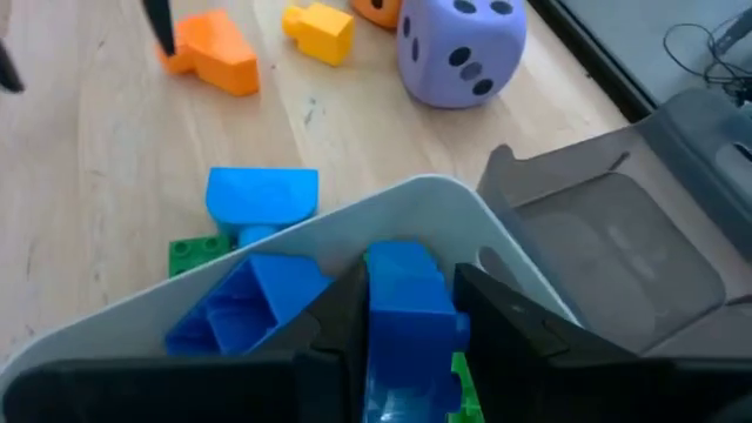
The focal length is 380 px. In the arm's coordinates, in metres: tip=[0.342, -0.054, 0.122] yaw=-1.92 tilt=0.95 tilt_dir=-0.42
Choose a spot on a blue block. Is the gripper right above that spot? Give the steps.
Blue block: at (418, 329)
Where the gripper would land: (414, 278)
Offset right in the image ≈ -0.003 m
Offset up in the image ≈ -0.019 m
Image right, in the arm's axes = (cos(yaw), sin(yaw)) = (cos(-1.92), sin(-1.92)) = (-0.342, -0.940)
Image up, in the arm's axes = (-sin(yaw), cos(yaw)) = (0.940, -0.342)
Move = offset right · image right + offset up · image up = -0.003 · (-0.342, -0.940) + (-0.019) · (0.940, -0.342) = (-0.017, 0.009) m
New position = tip + move = (0.342, -0.054) + (-0.017, 0.009) = (0.325, -0.045) m
Length of the move = √((-0.017)² + 0.009²) = 0.019 m
Lined up (within 0.02 m)? 0.019 < 0.02, so yes
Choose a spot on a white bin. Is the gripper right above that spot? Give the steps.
White bin: at (427, 210)
Where the gripper would land: (414, 278)
Offset right in the image ≈ 0.021 m
Offset up in the image ≈ 0.065 m
Image right, in the arm's axes = (cos(yaw), sin(yaw)) = (cos(-1.92), sin(-1.92)) = (-0.342, -0.940)
Image up, in the arm's axes = (-sin(yaw), cos(yaw)) = (0.940, -0.342)
Move = offset right · image right + offset up · image up = 0.021 · (-0.342, -0.940) + 0.065 · (0.940, -0.342) = (0.054, -0.042) m
New position = tip + move = (0.342, -0.054) + (0.054, -0.042) = (0.396, -0.096) m
Length of the move = √(0.054² + (-0.042)²) = 0.068 m
Lined up (within 0.02 m)? 0.068 ≥ 0.02, so no
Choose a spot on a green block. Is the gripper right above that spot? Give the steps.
Green block: at (194, 252)
Where the gripper would land: (414, 278)
Offset right in the image ≈ -0.103 m
Offset up in the image ≈ 0.053 m
Image right, in the arm's axes = (cos(yaw), sin(yaw)) = (cos(-1.92), sin(-1.92)) = (-0.342, -0.940)
Image up, in the arm's axes = (-sin(yaw), cos(yaw)) = (0.940, -0.342)
Move = offset right · image right + offset up · image up = -0.103 · (-0.342, -0.940) + 0.053 · (0.940, -0.342) = (0.085, 0.079) m
New position = tip + move = (0.342, -0.054) + (0.085, 0.079) = (0.427, 0.025) m
Length of the move = √(0.085² + 0.079²) = 0.116 m
Lined up (within 0.02 m)? 0.116 ≥ 0.02, so no
